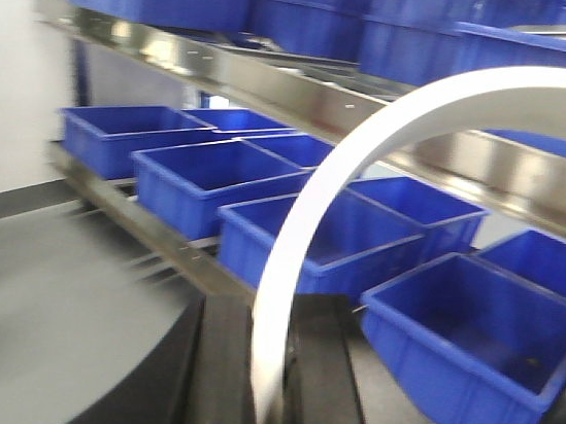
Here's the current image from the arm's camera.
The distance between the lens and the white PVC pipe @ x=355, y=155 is 11 cm.
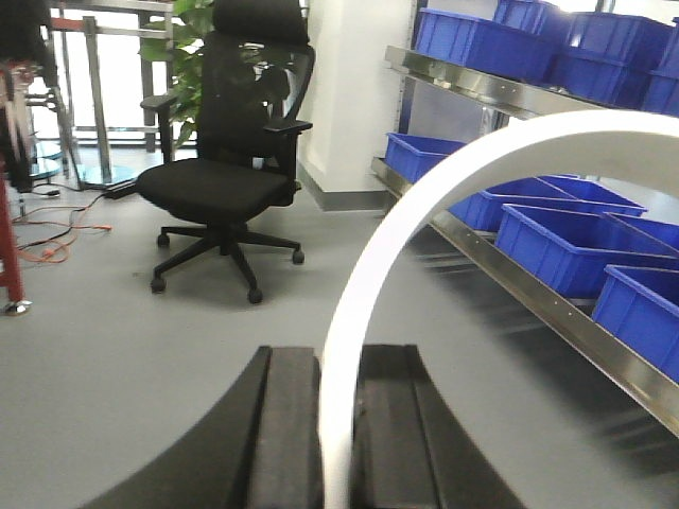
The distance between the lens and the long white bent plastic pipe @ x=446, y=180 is 11 cm.
